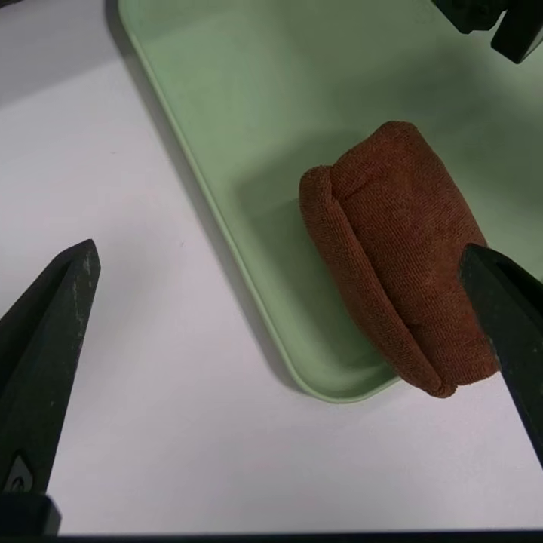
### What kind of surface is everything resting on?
A plain white surface, like a tabletop

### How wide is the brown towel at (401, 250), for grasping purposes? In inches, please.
2.9 inches

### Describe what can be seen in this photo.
A rolled or folded reddish-brown cloth lies on a light green tray, sticking out slightly past the tray's edge. The tray sits on a plain white surface. Dark gripper fingers reach in from the left and right sides, and another dark object is partly visible in the top right corner.

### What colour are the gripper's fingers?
Black

